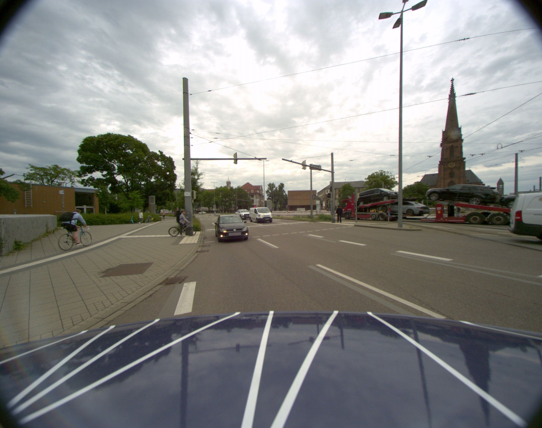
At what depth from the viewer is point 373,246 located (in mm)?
8254

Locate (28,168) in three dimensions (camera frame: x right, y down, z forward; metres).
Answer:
(-69.22, -13.57, 54.08)

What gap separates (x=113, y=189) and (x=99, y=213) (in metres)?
27.8

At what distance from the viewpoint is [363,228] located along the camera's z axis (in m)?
14.4

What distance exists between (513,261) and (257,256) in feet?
25.0

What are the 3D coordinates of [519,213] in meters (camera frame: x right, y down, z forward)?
(8.98, -0.09, 6.90)

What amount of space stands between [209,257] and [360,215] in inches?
894

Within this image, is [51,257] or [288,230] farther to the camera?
[288,230]

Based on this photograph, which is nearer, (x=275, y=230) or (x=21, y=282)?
(x=21, y=282)

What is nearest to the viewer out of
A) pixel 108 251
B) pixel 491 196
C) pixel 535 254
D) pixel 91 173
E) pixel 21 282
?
pixel 21 282

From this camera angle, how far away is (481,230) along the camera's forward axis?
39.9 ft

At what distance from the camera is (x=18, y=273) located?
526cm

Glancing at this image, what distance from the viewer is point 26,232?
9.14 m

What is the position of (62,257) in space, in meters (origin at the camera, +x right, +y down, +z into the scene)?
(-7.83, 1.54, 7.11)

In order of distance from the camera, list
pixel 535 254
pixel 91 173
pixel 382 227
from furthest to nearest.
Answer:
1. pixel 91 173
2. pixel 382 227
3. pixel 535 254

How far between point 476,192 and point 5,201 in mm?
47978

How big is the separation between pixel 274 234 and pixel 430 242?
27.9ft

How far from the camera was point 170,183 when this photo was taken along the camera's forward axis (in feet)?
152

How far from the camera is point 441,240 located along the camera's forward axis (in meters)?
8.90

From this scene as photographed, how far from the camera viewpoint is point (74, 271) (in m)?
5.49

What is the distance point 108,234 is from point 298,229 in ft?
46.5

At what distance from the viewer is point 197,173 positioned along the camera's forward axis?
2134 cm

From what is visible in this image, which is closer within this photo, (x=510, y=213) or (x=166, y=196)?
(x=510, y=213)
